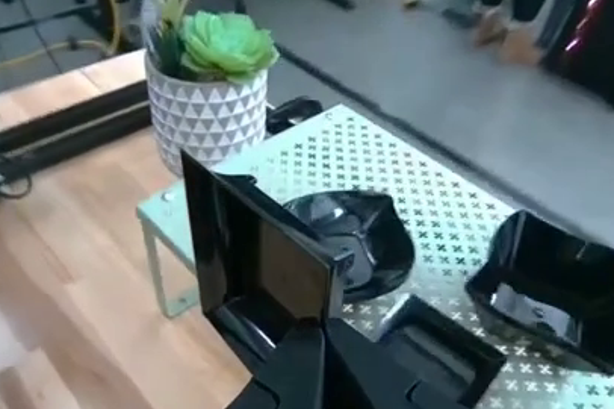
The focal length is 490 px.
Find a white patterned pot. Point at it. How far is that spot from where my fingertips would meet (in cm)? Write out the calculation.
Where the fingertips would meet: at (324, 335), depth ≈ 10.9 cm
White patterned pot: at (207, 114), depth ≈ 49.9 cm
Ahead = object depth - fingertip depth = 49.9 - 10.9 = 39.0 cm
Right of the fingertips ≈ -8.1 cm
Down from the fingertips ≈ -15.8 cm
Total distance = √(ahead² + right² + down²) = √(39.0² + (-8.1)² + (-15.8)²) = 42.9 cm
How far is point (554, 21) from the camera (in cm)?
248.6
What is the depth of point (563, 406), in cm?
26.5
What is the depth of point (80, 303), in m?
0.450
